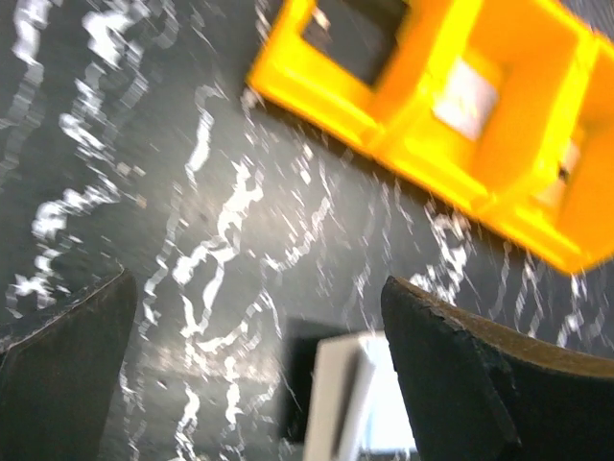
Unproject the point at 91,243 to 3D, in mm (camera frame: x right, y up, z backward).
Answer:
(-164, -10, -299)

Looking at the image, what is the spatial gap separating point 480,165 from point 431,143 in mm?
50

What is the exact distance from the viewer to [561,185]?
46.5cm

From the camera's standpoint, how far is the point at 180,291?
322mm

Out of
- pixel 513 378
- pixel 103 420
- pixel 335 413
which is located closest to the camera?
pixel 513 378

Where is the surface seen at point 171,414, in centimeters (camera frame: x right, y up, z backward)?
(-10.7, -14.5, -31.6)

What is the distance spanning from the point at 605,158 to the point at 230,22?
392 millimetres

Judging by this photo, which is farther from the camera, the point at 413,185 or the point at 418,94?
the point at 413,185

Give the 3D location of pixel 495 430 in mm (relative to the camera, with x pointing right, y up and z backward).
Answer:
(35, -38, -81)

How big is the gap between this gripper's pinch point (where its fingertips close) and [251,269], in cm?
19.9

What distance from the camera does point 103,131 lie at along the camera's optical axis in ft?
1.000

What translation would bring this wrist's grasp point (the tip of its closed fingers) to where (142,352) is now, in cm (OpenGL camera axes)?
(-10.9, -7.6, -16.1)

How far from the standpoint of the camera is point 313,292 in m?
0.364

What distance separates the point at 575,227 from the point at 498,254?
78mm

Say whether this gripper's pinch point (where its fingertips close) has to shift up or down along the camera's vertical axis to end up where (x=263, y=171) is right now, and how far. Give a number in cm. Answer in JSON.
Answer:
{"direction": "up", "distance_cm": 6.9}

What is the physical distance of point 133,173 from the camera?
31.2cm

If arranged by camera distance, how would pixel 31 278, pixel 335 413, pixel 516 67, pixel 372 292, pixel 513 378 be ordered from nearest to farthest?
1. pixel 513 378
2. pixel 31 278
3. pixel 335 413
4. pixel 372 292
5. pixel 516 67

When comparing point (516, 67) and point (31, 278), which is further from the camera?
point (516, 67)

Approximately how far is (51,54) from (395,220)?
1.043 ft

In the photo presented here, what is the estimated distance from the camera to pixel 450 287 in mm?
416

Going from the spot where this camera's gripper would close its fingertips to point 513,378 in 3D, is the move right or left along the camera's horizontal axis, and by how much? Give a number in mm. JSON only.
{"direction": "right", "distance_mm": 55}

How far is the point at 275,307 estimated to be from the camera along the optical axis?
35.1 cm

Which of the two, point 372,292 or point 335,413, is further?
point 372,292

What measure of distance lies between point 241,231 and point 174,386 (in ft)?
0.441

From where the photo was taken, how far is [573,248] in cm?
41.1

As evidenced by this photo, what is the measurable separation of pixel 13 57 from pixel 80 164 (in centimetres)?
9.1

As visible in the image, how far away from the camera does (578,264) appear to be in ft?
1.381
